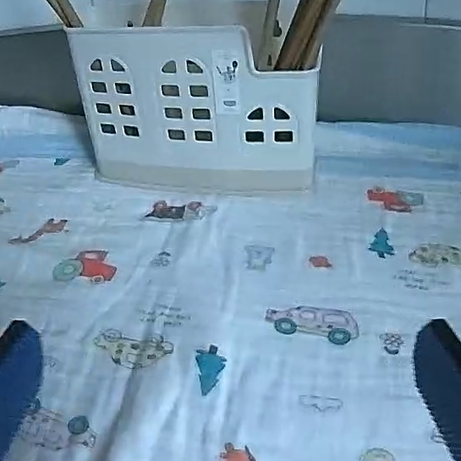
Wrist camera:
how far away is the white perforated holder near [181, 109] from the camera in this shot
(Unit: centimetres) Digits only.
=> 39.3
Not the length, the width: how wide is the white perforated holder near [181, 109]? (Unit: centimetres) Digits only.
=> 18.8
